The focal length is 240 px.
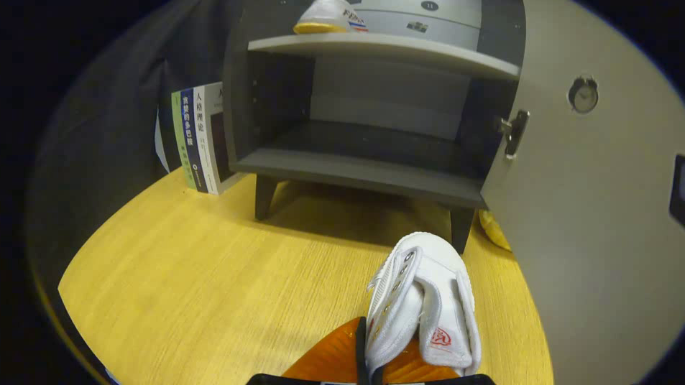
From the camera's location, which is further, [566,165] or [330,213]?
[330,213]

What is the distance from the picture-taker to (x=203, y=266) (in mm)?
284

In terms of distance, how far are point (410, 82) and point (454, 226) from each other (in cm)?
36.3

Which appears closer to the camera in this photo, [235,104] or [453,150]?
[235,104]

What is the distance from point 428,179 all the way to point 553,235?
0.584ft

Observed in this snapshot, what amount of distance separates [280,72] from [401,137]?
0.27 metres

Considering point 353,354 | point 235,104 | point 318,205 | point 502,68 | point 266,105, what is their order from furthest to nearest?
point 318,205 > point 266,105 > point 235,104 > point 502,68 > point 353,354

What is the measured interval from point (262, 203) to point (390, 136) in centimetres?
27.5

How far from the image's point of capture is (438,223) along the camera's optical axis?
14.86 inches

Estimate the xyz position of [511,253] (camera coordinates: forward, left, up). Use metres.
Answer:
(0.314, -0.286, -0.109)

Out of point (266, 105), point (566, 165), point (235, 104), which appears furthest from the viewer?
point (266, 105)

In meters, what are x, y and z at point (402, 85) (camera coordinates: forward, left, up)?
(0.455, -0.119, 0.275)

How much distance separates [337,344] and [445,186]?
0.24 meters

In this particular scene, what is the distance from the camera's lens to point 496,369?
0.14 m

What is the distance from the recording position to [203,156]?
0.41 m

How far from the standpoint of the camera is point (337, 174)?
278 mm

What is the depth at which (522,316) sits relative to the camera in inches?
7.91

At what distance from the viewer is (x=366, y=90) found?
481 mm

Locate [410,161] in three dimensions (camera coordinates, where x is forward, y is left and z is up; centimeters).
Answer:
(32.9, -9.6, 5.3)

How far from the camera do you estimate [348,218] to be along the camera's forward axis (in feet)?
1.26

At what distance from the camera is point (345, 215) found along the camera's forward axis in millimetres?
390

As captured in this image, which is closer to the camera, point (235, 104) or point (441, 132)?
point (235, 104)

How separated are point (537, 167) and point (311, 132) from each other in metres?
0.38
